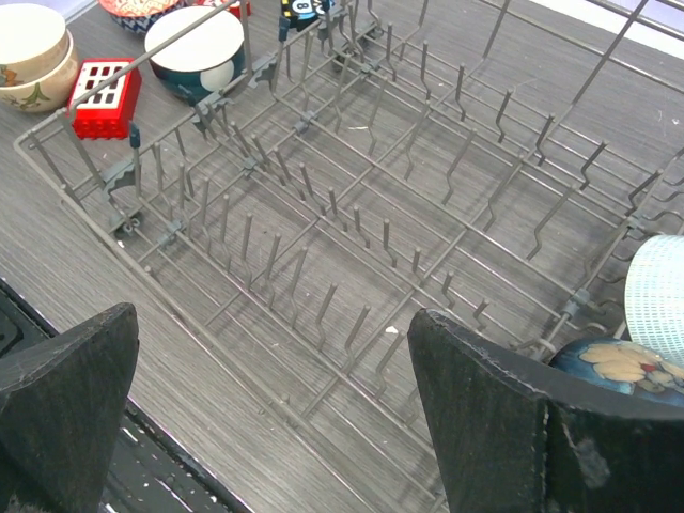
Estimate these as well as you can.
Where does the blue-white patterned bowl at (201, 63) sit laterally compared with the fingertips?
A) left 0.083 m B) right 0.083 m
A
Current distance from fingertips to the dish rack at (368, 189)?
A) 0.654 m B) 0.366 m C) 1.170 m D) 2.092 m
B
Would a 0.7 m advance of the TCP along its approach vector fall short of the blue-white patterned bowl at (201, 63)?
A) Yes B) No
B
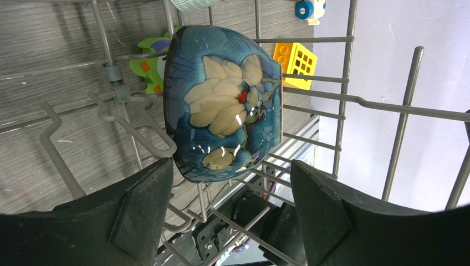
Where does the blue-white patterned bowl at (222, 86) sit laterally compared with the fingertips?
left 0.005 m
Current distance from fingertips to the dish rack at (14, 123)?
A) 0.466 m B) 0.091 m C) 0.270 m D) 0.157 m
D
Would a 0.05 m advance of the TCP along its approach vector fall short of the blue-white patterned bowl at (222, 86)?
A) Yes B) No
B
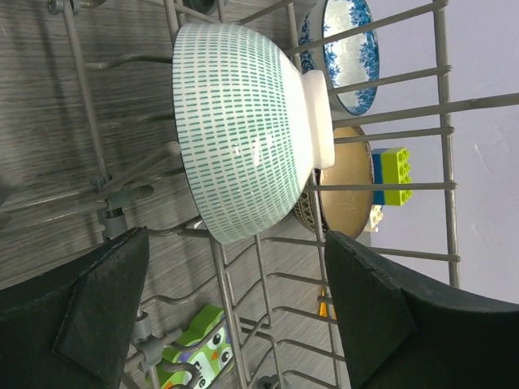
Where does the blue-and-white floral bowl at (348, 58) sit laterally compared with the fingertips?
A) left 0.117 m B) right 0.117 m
B
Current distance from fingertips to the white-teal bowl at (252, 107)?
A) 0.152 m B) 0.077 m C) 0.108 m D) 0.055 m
D
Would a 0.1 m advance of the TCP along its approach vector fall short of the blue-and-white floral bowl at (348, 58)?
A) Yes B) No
A
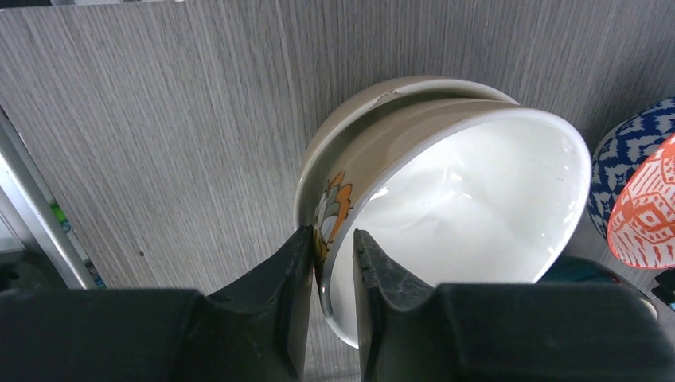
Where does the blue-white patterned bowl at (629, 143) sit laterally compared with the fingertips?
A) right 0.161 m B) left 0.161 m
A
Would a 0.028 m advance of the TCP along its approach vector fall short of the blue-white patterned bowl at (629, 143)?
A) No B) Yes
B
